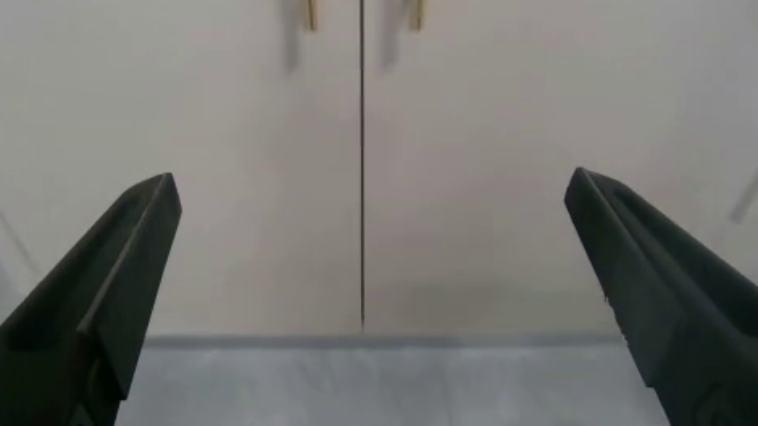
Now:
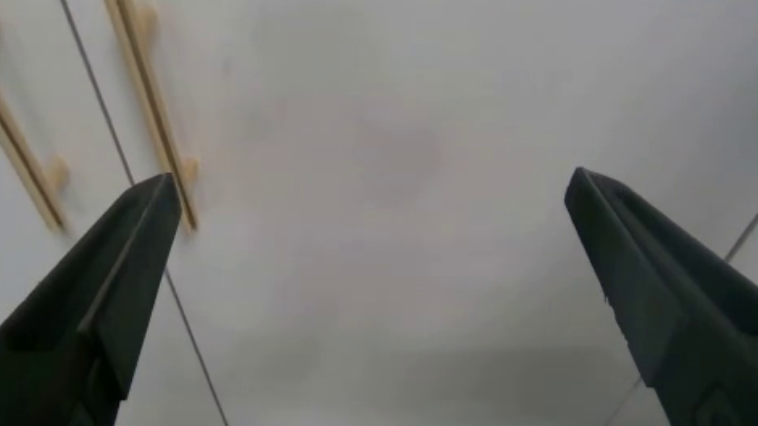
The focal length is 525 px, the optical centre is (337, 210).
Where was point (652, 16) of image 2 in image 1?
out of view
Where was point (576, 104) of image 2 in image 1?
out of view
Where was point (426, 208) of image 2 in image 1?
[591, 62]
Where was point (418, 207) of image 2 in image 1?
[585, 60]
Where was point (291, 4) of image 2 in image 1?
out of view
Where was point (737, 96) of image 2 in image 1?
out of view
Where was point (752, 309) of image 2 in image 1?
on the gripper
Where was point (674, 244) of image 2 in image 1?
on the gripper
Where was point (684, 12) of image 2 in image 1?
out of view
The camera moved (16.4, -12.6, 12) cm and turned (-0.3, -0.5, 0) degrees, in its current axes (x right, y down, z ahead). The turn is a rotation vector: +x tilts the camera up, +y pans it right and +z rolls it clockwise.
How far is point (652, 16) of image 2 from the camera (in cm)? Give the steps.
Match in image 1: out of view, so can't triangulate
Estimated depth ≈ 22.9 cm
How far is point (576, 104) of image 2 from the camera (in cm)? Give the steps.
Match in image 1: out of view, so can't triangulate
Estimated depth ≈ 26.1 cm
